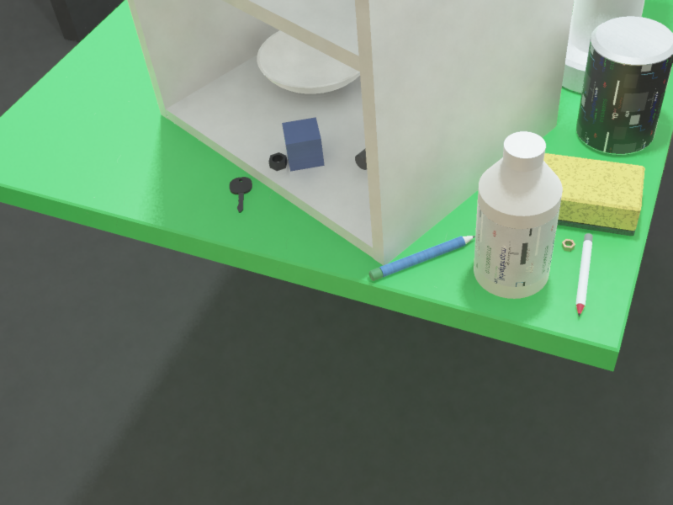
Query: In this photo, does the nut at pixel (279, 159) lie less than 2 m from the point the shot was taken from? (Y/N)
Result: Y
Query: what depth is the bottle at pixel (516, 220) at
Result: 0.621 m
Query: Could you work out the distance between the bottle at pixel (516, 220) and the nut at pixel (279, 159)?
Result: 0.275 m
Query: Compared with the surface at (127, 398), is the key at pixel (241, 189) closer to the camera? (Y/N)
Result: Y
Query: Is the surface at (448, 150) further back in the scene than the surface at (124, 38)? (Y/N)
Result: N
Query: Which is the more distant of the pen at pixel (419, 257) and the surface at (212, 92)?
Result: The surface at (212, 92)
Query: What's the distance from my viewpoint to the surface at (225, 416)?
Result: 1.350 m
